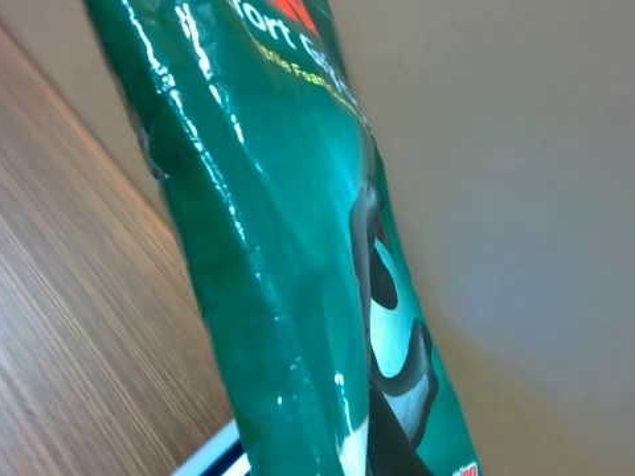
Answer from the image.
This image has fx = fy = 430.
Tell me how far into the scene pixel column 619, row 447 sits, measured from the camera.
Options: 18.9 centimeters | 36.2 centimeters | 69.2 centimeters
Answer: 18.9 centimeters
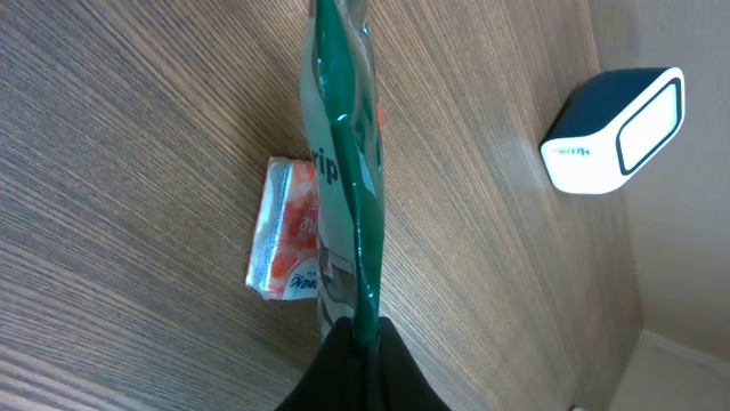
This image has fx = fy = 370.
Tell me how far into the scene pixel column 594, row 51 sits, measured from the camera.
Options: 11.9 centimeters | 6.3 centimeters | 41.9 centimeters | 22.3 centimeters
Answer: 41.9 centimeters
